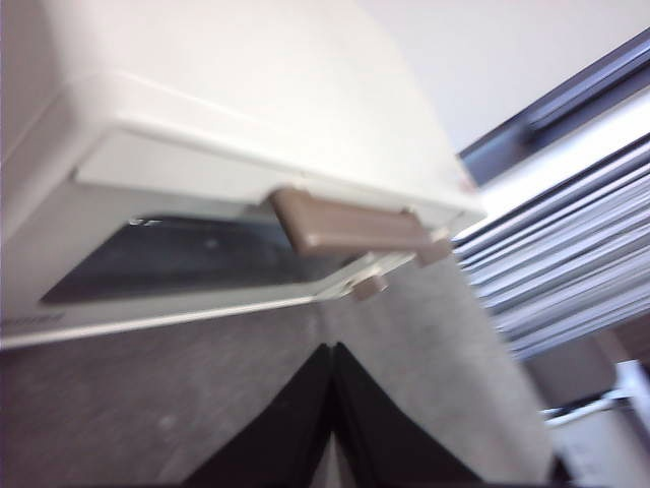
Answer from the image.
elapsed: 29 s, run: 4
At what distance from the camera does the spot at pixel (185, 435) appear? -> approximately 31.2 centimeters
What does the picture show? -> A tilted, blurry view of a white box-like unit with a brown handle-like piece, above a grey surface with a dark gripper tip in front.
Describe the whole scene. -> A large white, box-like appliance or cabinet fills the upper left, with a brown handle-like piece and a dark panel on its front. Below it is a grey surface, with a dark pointed gripper at the bottom edge. On the right are blurry silver and dark stripes, and the whole view is tilted.
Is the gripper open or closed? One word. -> Closed
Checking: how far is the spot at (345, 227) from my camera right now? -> approximately 20.4 centimeters
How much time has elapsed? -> 29 seconds
